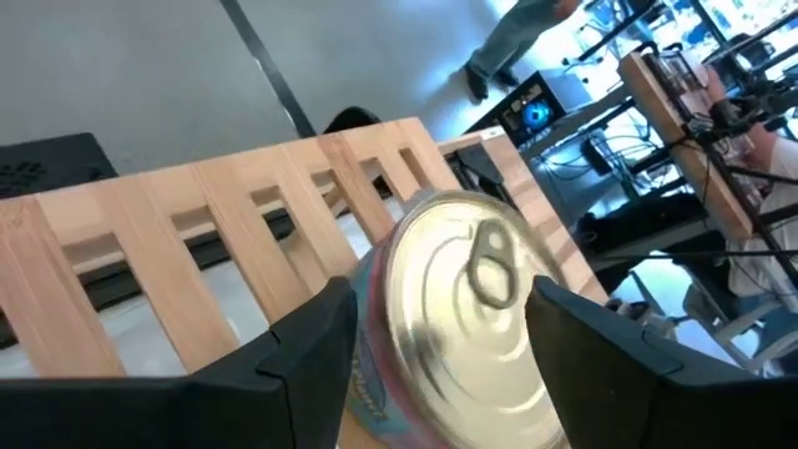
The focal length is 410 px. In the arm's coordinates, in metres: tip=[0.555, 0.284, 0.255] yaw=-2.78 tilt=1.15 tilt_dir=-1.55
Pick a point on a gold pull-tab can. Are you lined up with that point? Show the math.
Gold pull-tab can: at (461, 312)
Spot straight below the gripper: (439, 298)
Gap right in the picture: about 0.008 m
Gap up in the picture: about -0.002 m
Picture right, in the arm's axes = (cos(yaw), sin(yaw)) = (cos(-2.78), sin(-2.78)) = (-0.935, -0.354)
Picture up, in the arm's axes = (-sin(yaw), cos(yaw)) = (0.354, -0.935)
Move = gap right * picture right + gap up * picture up = 0.008 * (-0.935, -0.354) + (-0.002) * (0.354, -0.935) = (-0.008, -0.001) m
Goal = tip + move = (0.555, 0.284) + (-0.008, -0.001) = (0.547, 0.283) m
Length of the move = sqrt((-0.008)^2 + (-0.001)^2) = 0.008 m
Lined up (within 0.02 m)? 0.008 < 0.02, so yes
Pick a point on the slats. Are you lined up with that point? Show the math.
Slats: at (167, 260)
Spot straight below the gripper: (439, 298)
Gap right in the picture: about -0.063 m
Gap up in the picture: about 0.013 m
Picture right, in the arm's axes = (cos(yaw), sin(yaw)) = (cos(-2.78), sin(-2.78)) = (-0.935, -0.354)
Picture up, in the arm's axes = (-sin(yaw), cos(yaw)) = (0.354, -0.935)
Move = gap right * picture right + gap up * picture up = -0.063 * (-0.935, -0.354) + 0.013 * (0.354, -0.935) = (0.064, 0.010) m
Goal = tip + move = (0.555, 0.284) + (0.064, 0.010) = (0.619, 0.294) m
Length of the move = sqrt(0.064^2 + 0.010^2) = 0.065 m
Lined up (within 0.02 m)? 0.065 >= 0.02, so no
